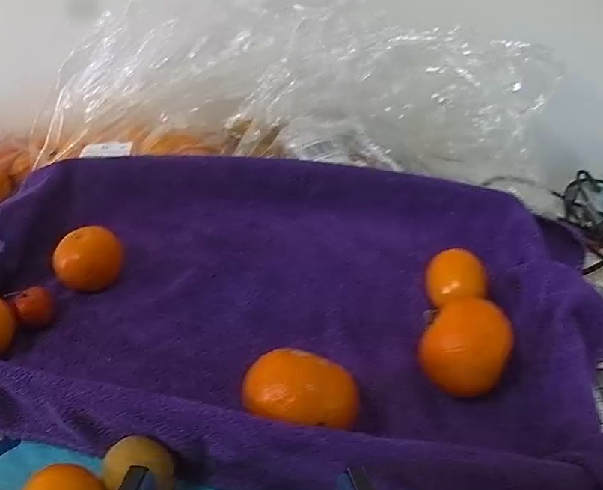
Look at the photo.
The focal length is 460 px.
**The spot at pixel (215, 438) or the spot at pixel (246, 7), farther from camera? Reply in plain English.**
It's the spot at pixel (246, 7).

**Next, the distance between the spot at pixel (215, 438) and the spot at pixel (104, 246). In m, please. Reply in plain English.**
Straight line: 0.141 m.

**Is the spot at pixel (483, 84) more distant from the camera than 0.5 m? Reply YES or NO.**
NO

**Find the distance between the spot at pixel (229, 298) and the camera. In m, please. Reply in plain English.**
0.233 m or so.

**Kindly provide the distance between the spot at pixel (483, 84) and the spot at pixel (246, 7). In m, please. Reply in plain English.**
0.201 m

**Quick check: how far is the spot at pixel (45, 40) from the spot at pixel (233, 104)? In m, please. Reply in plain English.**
My estimate is 0.217 m.

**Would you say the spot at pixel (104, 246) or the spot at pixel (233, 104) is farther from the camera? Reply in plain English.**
The spot at pixel (233, 104) is the farther one.

